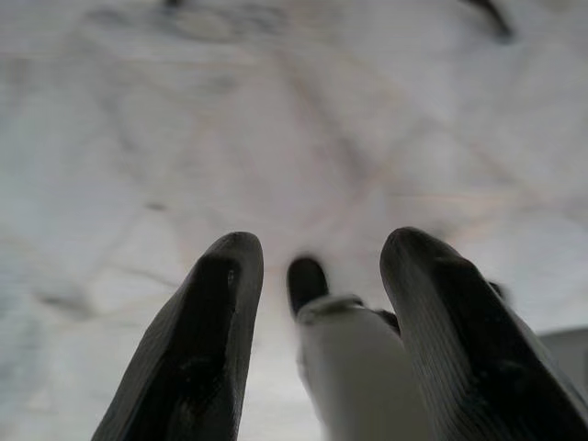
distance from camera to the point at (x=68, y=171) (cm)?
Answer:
about 74.8 centimeters
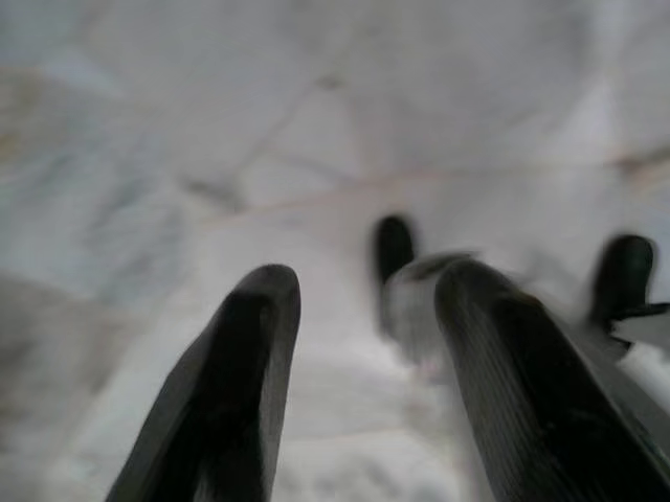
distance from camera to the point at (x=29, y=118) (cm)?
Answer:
about 79.5 centimeters
